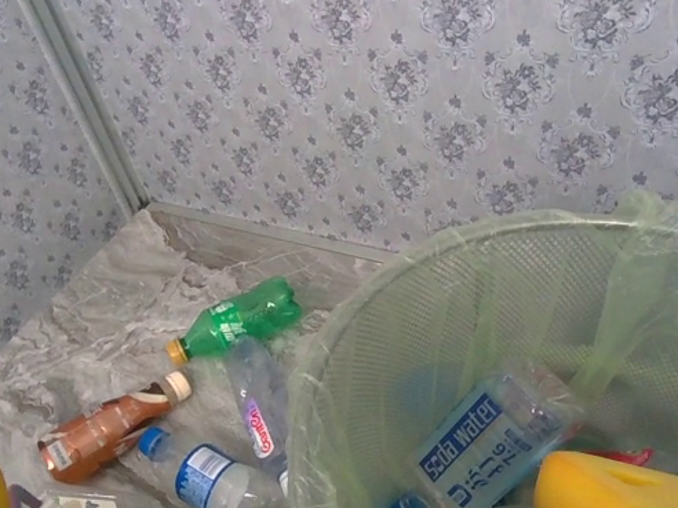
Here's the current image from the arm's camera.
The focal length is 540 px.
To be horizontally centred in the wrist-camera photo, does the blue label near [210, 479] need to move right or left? right
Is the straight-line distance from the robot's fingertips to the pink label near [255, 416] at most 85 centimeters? Yes
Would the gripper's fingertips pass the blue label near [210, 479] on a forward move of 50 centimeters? Yes
